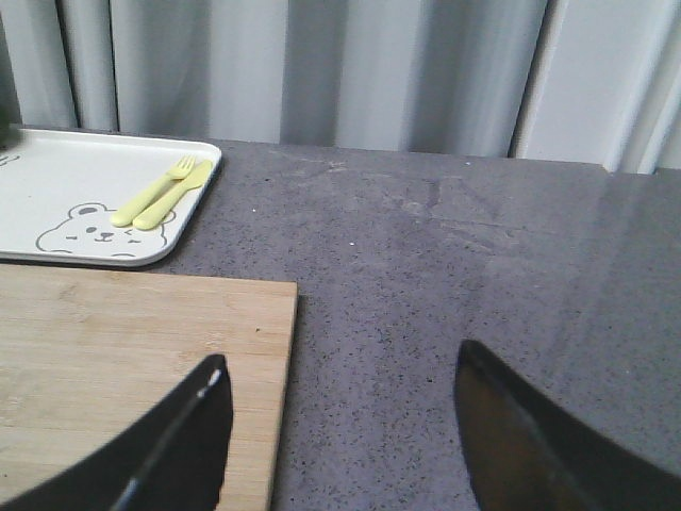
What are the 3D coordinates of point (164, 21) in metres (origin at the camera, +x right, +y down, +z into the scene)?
(-0.222, -0.284, 0.678)

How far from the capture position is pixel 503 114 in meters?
0.72

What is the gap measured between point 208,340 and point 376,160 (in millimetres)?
400

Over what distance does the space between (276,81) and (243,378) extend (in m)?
0.48

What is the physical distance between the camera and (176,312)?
391 mm

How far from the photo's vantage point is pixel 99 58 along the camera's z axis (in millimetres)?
680

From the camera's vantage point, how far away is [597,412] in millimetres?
360

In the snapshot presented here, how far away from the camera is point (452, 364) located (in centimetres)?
38.8

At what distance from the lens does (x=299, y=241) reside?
1.694 feet

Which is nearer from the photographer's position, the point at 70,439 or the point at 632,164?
the point at 70,439

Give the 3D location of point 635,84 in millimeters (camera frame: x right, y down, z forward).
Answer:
(374, -199, 662)

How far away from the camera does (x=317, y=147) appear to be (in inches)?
28.34

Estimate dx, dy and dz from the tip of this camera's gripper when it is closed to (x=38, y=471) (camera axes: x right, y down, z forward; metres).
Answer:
(-0.162, 0.089, 0.164)

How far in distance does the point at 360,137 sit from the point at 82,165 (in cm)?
35.9

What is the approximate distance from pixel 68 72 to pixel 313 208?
1.312 ft

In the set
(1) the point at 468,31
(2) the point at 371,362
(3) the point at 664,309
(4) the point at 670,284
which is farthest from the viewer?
(1) the point at 468,31

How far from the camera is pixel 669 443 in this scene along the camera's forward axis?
1.120 feet

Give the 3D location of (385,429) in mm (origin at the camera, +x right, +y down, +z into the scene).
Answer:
(31, 119, 336)

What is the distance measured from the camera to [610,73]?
66.7cm

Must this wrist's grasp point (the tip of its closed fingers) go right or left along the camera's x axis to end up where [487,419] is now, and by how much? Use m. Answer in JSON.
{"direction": "right", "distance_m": 0.024}

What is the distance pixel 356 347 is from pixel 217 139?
430 millimetres

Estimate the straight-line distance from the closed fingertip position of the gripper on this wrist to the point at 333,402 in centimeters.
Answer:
24.6

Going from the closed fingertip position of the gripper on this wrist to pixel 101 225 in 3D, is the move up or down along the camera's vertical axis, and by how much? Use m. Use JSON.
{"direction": "up", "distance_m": 0.049}

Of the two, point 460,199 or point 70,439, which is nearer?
point 70,439

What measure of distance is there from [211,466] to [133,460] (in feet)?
0.08

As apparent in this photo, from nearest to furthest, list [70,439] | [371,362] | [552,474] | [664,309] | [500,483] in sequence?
1. [552,474]
2. [500,483]
3. [70,439]
4. [371,362]
5. [664,309]

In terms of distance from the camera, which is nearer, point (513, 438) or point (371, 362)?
point (513, 438)
